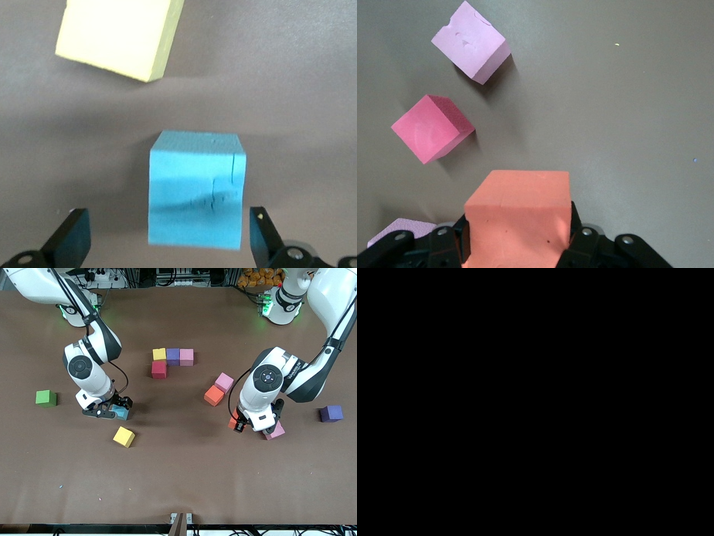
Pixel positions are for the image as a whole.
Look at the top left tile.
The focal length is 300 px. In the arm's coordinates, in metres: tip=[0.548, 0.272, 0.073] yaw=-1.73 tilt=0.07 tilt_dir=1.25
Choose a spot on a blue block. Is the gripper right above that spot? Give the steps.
Blue block: pixel (197, 188)
Where the gripper would land: (174, 197)
Offset right in the image: about 0.014 m
Offset up in the image: about 0.005 m
Image right, in the arm's axes = (cos(yaw), sin(yaw)) = (cos(-1.73), sin(-1.73)) = (-0.159, -0.987)
Image up, in the arm's axes = (-sin(yaw), cos(yaw)) = (0.987, -0.159)
Move = offset right * image right + offset up * image up = 0.014 * (-0.159, -0.987) + 0.005 * (0.987, -0.159) = (0.003, -0.015) m
Goal = tip + move = (0.548, 0.272) + (0.003, -0.015) = (0.551, 0.257) m
Length of the move = sqrt(0.003^2 + (-0.015)^2) = 0.015 m
Lined up (within 0.02 m)? 0.015 < 0.02, so yes
